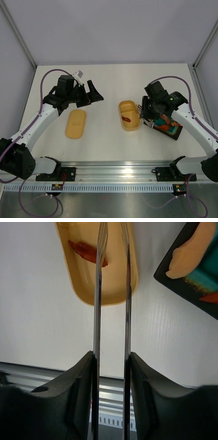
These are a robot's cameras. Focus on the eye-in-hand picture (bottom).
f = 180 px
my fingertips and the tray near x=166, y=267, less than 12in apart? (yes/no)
yes

